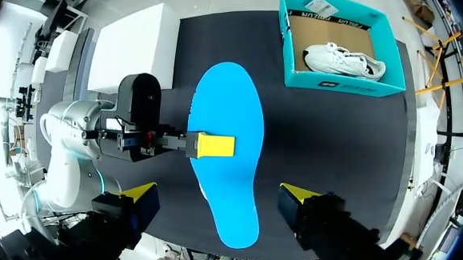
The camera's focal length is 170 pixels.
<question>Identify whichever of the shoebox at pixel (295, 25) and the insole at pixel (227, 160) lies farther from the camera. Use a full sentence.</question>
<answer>In terms of distance to the camera, between the shoebox at pixel (295, 25) and the insole at pixel (227, 160) the larger belongs to the shoebox.</answer>
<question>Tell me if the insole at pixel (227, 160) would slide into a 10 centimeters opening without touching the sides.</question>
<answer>yes</answer>
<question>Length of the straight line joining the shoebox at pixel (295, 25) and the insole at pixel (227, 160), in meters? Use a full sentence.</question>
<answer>Measured in 3D, the distance from the shoebox at pixel (295, 25) to the insole at pixel (227, 160) is 0.556 meters.</answer>
